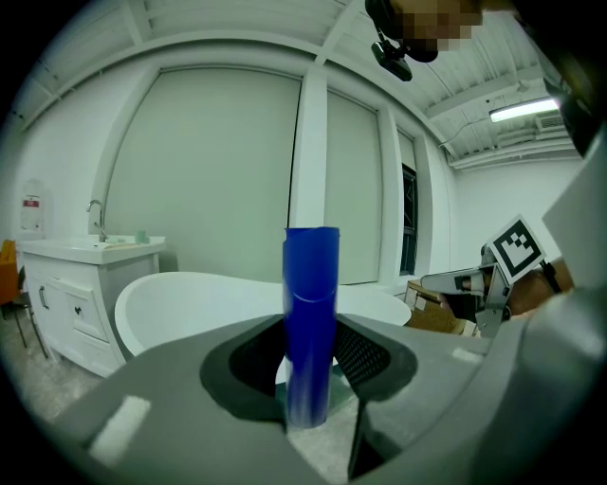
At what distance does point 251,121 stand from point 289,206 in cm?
75.7

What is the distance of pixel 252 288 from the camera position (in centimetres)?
75.0

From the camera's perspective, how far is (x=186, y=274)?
1.918ft

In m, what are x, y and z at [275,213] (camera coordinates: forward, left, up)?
(1.003, 0.223, 0.228)

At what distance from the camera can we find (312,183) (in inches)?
37.33

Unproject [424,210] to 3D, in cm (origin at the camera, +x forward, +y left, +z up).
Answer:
(159.0, -159.3, 46.7)

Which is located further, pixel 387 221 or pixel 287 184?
pixel 387 221

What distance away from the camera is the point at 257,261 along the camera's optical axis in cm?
97.6

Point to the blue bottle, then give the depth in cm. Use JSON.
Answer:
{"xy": [310, 322], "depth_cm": 8.8}

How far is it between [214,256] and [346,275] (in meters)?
1.082

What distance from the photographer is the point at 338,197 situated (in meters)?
1.187

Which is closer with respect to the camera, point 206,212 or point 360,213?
point 206,212

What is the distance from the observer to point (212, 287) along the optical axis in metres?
0.643

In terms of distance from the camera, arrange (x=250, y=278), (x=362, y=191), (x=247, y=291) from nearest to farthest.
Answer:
(x=247, y=291) → (x=250, y=278) → (x=362, y=191)

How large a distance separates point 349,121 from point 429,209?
1477 millimetres

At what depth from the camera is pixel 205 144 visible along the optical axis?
76.8 cm

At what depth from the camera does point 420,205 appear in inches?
64.22

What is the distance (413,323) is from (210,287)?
1437 mm
